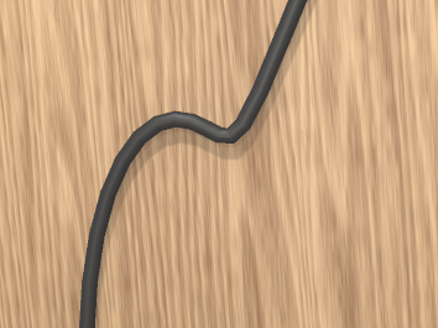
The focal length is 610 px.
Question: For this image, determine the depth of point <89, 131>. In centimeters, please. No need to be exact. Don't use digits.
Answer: twenty-three centimetres

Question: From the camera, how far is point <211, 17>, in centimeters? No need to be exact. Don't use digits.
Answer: twenty-two centimetres

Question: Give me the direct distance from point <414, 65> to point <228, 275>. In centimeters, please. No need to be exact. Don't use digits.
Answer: ten centimetres

